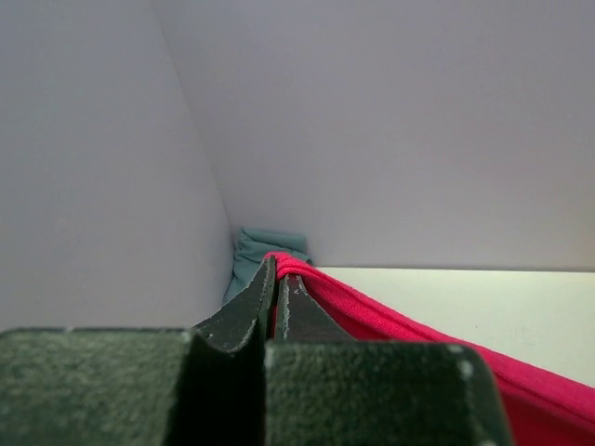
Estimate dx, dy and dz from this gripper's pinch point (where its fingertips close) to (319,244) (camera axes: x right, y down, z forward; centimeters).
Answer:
(5.9, 2.7, 68.4)

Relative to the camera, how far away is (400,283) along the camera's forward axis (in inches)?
31.77

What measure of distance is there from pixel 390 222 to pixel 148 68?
20.61 inches

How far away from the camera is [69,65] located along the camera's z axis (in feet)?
1.220

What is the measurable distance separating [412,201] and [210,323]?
26.82 inches

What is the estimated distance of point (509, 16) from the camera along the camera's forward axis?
0.486m

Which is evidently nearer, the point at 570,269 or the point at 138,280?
the point at 138,280

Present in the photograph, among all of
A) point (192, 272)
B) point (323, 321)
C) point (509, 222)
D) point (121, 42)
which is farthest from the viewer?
point (509, 222)

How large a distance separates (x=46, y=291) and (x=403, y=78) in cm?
54.2

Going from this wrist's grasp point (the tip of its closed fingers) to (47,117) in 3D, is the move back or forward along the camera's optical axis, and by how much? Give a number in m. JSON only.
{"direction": "forward", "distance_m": 0.197}

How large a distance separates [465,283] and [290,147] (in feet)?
1.565

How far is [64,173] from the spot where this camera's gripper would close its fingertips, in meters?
0.322

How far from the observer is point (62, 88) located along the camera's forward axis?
14.32 inches

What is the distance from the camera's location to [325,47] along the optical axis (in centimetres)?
54.5

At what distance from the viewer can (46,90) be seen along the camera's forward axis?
344 mm

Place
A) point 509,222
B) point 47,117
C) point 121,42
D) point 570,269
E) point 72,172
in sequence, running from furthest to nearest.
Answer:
point 570,269
point 509,222
point 121,42
point 72,172
point 47,117

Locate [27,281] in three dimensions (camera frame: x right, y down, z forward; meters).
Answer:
(-0.241, 0.050, 0.322)

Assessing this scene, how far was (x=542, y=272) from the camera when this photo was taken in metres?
0.777

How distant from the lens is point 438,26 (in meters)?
0.506

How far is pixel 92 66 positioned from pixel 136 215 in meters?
0.183

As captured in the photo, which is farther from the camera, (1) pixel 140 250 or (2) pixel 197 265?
(2) pixel 197 265

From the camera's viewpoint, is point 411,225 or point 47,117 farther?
point 411,225

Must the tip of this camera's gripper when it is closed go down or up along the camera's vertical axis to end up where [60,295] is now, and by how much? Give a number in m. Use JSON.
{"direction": "down", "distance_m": 0.052}

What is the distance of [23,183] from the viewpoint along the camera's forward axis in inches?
12.59

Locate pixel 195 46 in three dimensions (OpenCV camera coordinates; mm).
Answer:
(-158, -281, 568)

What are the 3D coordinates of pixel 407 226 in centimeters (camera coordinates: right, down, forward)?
(23.2, 0.2, 75.8)

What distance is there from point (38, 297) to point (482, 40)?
0.627m
